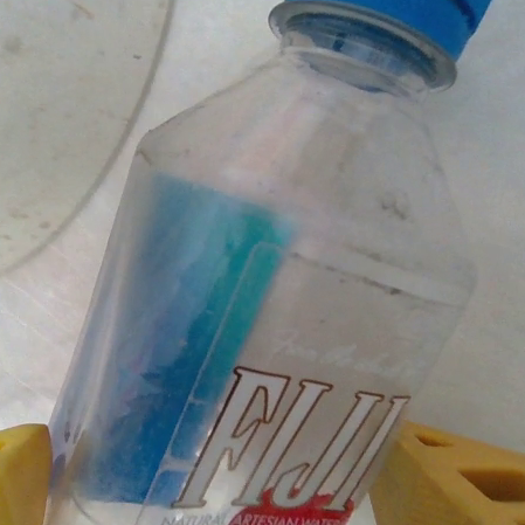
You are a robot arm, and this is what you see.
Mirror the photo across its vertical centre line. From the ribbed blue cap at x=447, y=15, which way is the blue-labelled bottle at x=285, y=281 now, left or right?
right
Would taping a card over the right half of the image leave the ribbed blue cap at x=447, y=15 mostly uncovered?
no
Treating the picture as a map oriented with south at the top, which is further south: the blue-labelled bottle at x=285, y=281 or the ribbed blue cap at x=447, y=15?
the ribbed blue cap
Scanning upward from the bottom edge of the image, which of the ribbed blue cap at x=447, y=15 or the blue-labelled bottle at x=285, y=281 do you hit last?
the ribbed blue cap
